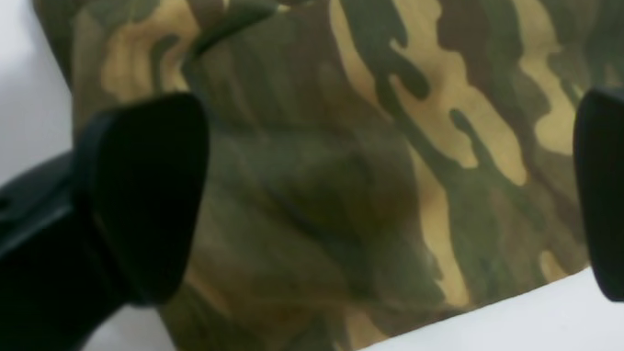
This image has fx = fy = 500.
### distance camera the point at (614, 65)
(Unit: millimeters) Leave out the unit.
167

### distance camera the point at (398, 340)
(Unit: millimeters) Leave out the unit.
175

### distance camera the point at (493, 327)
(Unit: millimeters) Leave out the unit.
170

